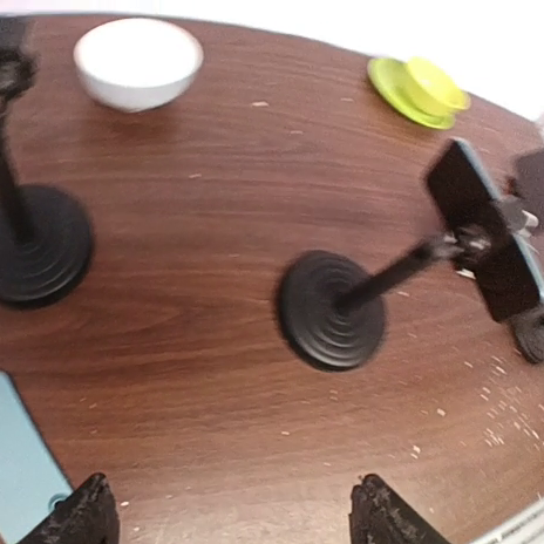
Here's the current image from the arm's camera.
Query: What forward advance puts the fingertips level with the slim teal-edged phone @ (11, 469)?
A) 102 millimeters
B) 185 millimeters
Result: A
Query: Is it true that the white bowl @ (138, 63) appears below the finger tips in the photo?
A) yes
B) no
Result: B
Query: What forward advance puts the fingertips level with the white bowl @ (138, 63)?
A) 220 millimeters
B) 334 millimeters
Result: B
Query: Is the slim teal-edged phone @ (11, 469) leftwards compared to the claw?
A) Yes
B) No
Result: A
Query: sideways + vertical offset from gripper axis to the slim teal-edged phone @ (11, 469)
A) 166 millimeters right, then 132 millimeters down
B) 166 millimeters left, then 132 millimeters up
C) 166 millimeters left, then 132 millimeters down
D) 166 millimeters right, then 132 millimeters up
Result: C
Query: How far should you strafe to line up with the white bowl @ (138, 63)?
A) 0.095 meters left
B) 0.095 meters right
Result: A
